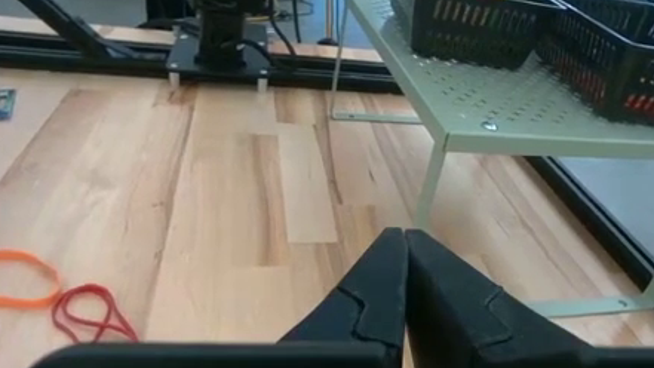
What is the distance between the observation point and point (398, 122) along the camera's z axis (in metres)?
0.60

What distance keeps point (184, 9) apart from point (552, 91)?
0.88 metres

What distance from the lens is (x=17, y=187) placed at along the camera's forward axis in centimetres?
41.0

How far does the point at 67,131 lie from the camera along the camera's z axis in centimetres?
48.9

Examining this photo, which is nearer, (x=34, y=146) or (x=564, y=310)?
(x=564, y=310)

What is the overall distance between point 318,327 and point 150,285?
307 millimetres

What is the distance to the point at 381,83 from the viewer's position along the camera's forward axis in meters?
0.67

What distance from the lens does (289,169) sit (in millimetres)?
483

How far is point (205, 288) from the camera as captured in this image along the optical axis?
1.129 ft

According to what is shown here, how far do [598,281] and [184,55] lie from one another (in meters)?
0.54

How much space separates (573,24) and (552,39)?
1.30 inches

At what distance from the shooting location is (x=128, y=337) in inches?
12.03

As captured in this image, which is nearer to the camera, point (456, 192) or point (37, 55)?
point (456, 192)

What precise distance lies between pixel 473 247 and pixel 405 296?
14.23 inches

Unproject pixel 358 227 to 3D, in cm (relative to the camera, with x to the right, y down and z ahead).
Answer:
(2.8, 3.8, 42.0)

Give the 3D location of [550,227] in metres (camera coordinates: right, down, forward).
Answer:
(0.219, 0.043, 0.454)

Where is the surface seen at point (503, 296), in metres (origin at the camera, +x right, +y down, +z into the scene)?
(0.027, 0.017, 0.071)

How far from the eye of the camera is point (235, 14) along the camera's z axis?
1.954ft

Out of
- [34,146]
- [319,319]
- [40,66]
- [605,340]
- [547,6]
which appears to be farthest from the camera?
[40,66]

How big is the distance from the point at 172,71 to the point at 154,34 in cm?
16.1

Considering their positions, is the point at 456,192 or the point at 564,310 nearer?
the point at 564,310

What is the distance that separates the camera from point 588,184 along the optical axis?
1.804 feet

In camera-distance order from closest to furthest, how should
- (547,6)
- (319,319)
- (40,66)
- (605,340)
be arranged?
1. (319,319)
2. (547,6)
3. (605,340)
4. (40,66)
